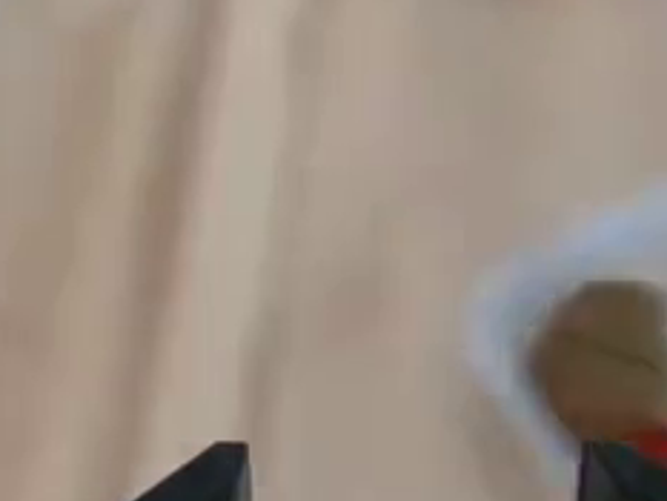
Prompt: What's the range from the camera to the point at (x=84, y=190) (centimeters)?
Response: 43.0 cm.

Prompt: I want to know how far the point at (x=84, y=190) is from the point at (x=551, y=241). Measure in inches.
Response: 8.3 in.

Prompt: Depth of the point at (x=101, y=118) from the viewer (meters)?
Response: 0.452 m.

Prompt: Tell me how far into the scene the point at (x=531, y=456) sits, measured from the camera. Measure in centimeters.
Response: 35.1 cm.

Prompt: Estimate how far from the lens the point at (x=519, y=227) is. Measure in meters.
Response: 0.403 m.

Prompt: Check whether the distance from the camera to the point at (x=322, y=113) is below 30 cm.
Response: No.

